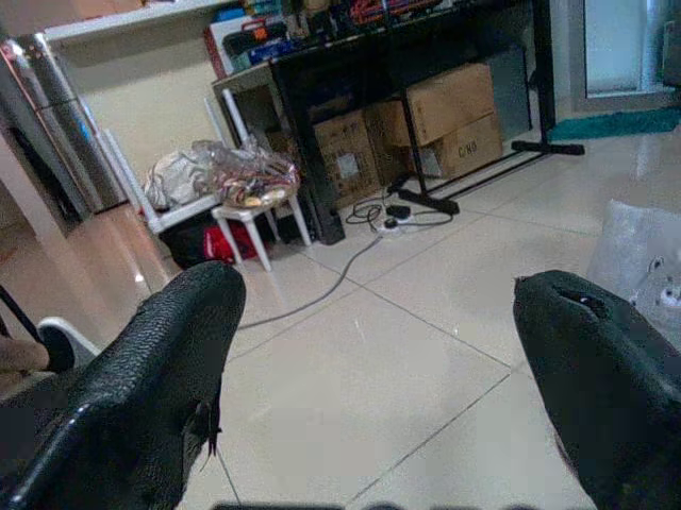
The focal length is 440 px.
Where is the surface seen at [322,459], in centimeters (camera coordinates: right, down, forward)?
(-4.3, 38.3, 80.9)

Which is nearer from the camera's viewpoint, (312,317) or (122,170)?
(312,317)

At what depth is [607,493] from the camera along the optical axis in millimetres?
74

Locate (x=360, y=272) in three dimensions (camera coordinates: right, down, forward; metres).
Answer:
(0.045, 0.059, 1.382)

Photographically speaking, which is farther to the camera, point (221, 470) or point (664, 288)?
point (221, 470)

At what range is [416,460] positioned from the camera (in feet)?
2.481

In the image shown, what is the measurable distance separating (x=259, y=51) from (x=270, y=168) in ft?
1.822

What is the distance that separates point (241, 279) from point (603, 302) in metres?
0.074

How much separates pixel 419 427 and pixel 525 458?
7.39 inches

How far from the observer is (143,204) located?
63.30 inches

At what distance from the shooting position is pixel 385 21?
1480 millimetres

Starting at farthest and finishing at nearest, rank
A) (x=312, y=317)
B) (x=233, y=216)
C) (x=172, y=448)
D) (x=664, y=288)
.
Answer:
1. (x=233, y=216)
2. (x=312, y=317)
3. (x=664, y=288)
4. (x=172, y=448)

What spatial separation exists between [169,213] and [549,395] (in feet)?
5.813

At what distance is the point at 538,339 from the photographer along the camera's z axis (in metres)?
0.091

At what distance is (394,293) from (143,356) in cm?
117.5

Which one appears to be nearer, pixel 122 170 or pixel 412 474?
pixel 412 474

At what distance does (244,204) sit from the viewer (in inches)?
58.31

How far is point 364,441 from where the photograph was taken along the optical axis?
0.821 meters

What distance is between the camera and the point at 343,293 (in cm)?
129.9

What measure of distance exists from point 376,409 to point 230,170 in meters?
0.963

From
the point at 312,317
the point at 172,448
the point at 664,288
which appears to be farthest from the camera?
the point at 312,317

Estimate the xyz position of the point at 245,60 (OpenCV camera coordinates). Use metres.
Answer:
(-0.401, -0.773, 1.729)

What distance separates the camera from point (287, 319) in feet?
4.141
